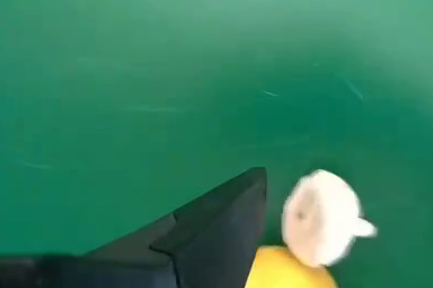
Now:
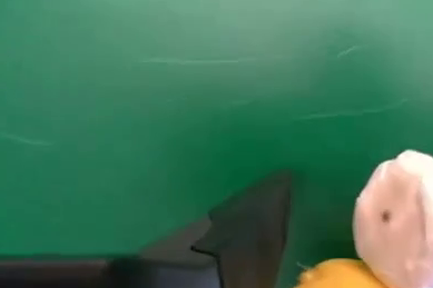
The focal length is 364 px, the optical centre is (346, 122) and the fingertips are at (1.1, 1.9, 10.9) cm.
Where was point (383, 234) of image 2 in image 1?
[298, 227]
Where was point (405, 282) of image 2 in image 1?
[312, 260]
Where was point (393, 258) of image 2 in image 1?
[304, 244]
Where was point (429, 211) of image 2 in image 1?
[324, 216]
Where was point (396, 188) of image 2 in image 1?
[307, 197]
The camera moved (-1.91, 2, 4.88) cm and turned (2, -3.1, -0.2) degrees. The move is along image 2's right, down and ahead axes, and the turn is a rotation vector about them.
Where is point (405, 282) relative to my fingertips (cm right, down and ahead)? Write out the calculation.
Match in image 1: (312, 260)
Lens distortion: small
Without the rotation = (312, 260) rotated by (-2, 3.1, 0.2) degrees = (331, 274)
Disparity in x = 331 − 405 = -74 px
Pixels from centre = 331 − 346 = -15 px
Depth = (focal length × move right − pixels from centre × move ahead) ÷ disparity = (364 × (-1.91) − (-15) × 4.88) ÷ (-74) = (-695.24 − (-73.2)) ÷ (-74) = -622.04 ÷ (-74) = 8.4 cm
Right of the camera = (x − centre x) × depth ÷ focal length = (405 − 346) × 8.4 ÷ 364 = 1.4 cm
Down from the camera = (y − centre y) × depth ÷ focal length = (282 − 122) × 8.4 ÷ 364 = 3.7 cm
From the fingertips = (right, down, depth) − fingertips = (1.4, 3.7, 8.4) − (1.1, 1.9, 10.9) = (0.3, 1.8, -2.5) cm
Is that point where the fingertips would close? maybe
